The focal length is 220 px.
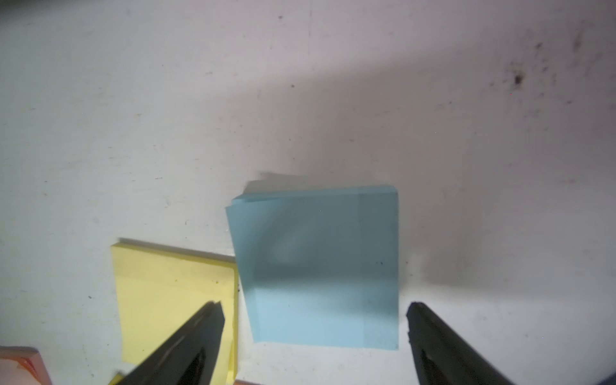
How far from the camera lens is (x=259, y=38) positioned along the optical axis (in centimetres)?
9.4

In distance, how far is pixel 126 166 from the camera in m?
0.115

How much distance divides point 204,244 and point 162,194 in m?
0.033

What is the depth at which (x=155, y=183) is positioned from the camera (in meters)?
0.115

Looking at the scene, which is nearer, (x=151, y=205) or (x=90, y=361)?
(x=151, y=205)

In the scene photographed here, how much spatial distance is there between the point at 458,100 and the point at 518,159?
1.43 inches

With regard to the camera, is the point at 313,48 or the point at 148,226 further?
the point at 148,226

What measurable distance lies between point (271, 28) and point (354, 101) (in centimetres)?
4.6

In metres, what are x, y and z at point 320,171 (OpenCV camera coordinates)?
(0.005, -0.009, 0.104)

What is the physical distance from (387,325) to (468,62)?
117 mm

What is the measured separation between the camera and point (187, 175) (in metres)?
0.112

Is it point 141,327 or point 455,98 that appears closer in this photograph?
point 455,98

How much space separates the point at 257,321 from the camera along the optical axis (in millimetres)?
117

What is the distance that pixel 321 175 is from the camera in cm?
10.5

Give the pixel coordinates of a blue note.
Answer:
(320, 267)

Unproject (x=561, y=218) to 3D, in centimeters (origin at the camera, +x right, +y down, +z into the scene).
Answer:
(11.4, 1.2, 9.7)

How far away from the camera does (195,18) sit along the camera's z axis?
9.5 centimetres

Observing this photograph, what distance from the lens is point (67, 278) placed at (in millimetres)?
137
